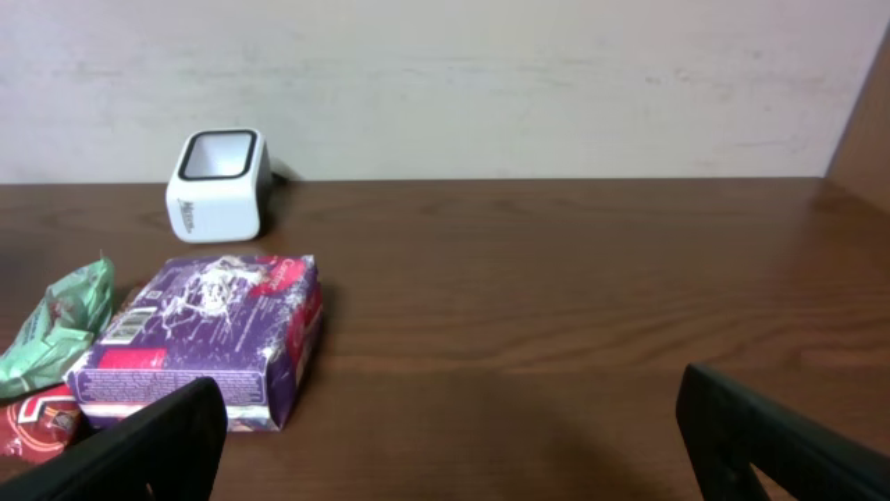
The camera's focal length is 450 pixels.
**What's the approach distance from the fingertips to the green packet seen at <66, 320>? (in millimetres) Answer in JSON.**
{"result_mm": 190}

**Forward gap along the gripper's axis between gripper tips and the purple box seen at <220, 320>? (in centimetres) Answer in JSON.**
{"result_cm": 16.1}

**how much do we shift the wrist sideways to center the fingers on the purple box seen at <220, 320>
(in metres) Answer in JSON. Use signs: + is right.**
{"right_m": -0.137}

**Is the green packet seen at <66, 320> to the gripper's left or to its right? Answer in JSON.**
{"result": "left"}

